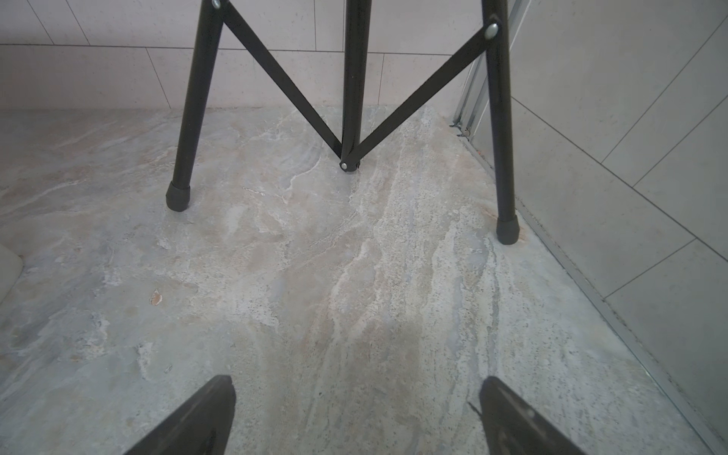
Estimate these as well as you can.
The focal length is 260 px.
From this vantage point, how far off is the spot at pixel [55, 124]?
The depth is 33.0 cm.
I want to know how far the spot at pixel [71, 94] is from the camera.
About 33.8 cm from the camera.
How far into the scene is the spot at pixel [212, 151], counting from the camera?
The depth is 31.1 cm.
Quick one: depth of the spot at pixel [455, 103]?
Around 41.5 cm.
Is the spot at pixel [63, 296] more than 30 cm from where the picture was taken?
nope
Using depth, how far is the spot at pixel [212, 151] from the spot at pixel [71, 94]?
21.8 cm or so.
